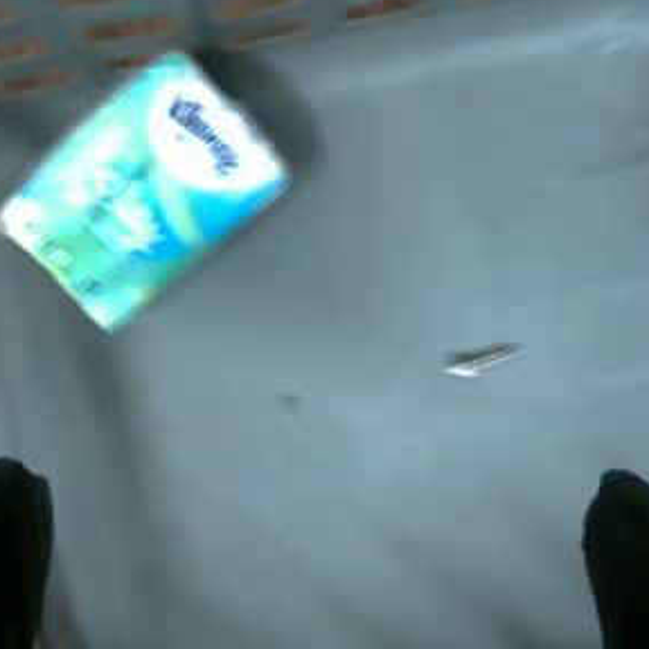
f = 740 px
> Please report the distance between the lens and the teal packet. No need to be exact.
214 mm
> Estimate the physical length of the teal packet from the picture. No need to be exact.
74 mm
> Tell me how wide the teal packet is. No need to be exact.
52 mm
